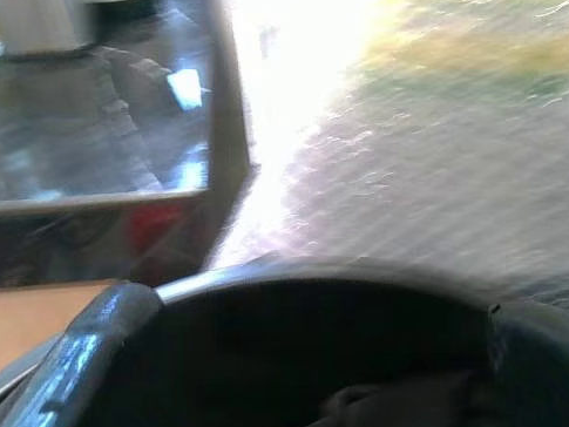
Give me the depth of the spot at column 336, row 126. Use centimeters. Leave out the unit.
17.7
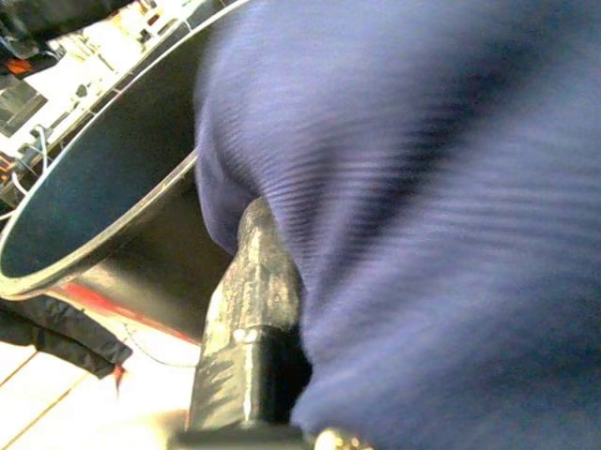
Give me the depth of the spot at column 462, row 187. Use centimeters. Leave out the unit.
5.6
